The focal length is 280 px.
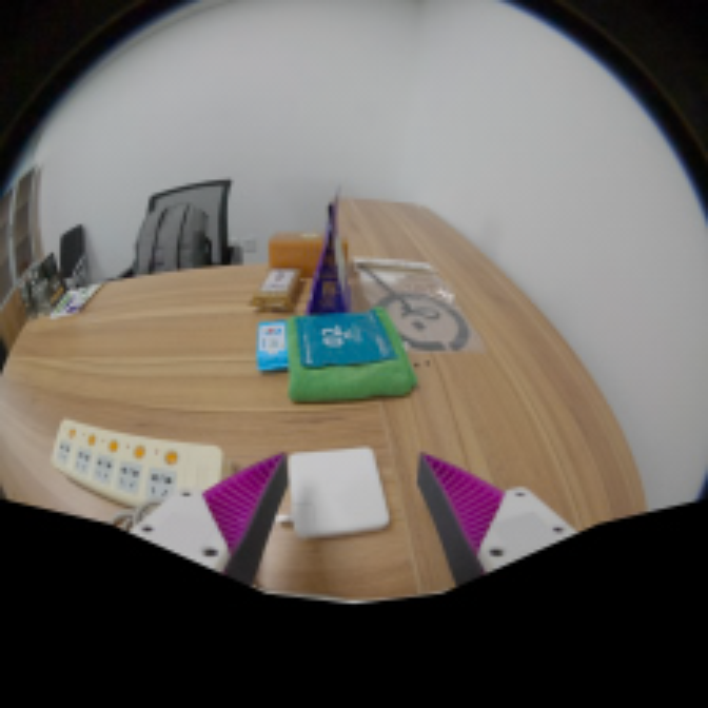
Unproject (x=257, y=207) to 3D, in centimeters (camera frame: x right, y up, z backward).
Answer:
(-56.4, 85.0, -137.8)

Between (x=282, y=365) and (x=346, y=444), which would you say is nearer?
(x=346, y=444)

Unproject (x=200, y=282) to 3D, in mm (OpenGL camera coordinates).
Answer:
(-313, 143, -489)

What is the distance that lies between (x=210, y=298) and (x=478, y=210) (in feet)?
2.860

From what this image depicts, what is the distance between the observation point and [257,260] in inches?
63.21

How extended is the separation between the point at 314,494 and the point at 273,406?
0.125 m

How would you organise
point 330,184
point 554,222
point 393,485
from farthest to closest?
1. point 330,184
2. point 554,222
3. point 393,485

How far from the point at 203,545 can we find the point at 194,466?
6.88 inches

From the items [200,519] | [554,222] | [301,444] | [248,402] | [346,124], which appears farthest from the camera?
[346,124]

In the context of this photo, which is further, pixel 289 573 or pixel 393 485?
pixel 393 485

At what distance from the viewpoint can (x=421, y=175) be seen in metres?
1.145

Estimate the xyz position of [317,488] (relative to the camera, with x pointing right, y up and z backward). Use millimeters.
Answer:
(-31, -114, -212)

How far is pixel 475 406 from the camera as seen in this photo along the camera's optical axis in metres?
0.328

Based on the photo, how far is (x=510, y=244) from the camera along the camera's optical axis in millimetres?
684

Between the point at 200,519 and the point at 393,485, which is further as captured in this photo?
the point at 393,485

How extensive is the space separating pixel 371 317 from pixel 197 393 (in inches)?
10.02

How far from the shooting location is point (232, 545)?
6.7 cm

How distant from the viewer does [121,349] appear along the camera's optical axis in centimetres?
33.0

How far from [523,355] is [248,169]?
1574 millimetres

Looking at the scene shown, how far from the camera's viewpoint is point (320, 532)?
184mm

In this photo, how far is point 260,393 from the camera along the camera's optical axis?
1.026 feet

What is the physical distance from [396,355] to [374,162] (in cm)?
145.5

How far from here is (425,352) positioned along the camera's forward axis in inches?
15.55
